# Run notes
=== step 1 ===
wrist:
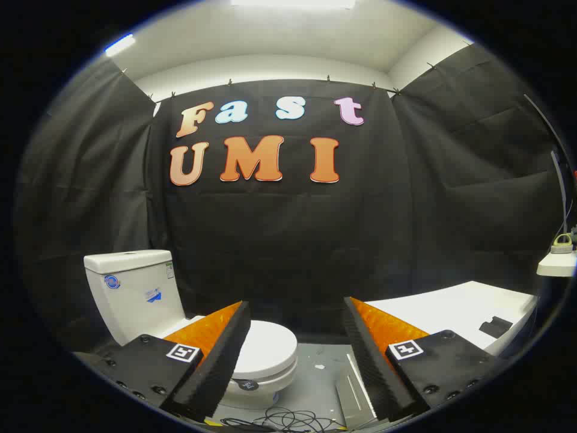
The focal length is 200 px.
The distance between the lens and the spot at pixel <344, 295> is 105 centimeters.
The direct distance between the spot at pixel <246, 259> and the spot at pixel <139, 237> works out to 80 centimeters.
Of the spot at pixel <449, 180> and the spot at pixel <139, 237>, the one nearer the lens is the spot at pixel <449, 180>.
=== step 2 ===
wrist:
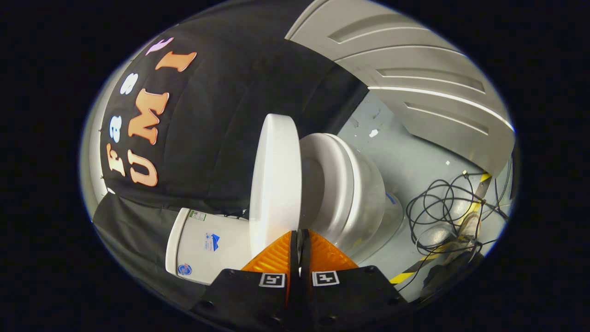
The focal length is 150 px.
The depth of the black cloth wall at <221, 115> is 72 centimeters.
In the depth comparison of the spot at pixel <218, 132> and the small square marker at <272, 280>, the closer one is the small square marker at <272, 280>.
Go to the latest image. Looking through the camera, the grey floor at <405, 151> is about 47 centimeters away.
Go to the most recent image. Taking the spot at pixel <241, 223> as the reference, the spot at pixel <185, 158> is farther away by 30 centimeters.
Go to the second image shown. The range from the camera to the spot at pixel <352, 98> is 87 centimeters.
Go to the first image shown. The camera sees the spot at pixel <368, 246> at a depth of 104 centimeters.
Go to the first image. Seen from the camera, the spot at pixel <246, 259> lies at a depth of 112 centimeters.
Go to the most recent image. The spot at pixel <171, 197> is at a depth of 93 centimeters.
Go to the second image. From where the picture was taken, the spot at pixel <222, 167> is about 94 centimeters away.
